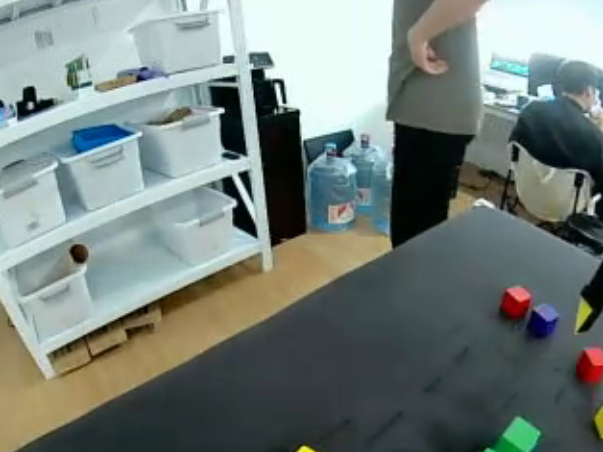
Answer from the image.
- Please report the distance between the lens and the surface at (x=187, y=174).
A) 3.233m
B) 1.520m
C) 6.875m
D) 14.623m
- B)
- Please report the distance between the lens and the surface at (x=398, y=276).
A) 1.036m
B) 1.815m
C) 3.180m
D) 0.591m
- D)
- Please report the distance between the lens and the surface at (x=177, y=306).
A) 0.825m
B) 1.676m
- B)
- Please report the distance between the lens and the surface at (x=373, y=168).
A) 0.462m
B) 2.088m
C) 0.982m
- B)
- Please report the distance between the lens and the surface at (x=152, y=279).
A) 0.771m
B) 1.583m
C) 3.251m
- B)
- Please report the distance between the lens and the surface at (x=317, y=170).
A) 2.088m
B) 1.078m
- A)
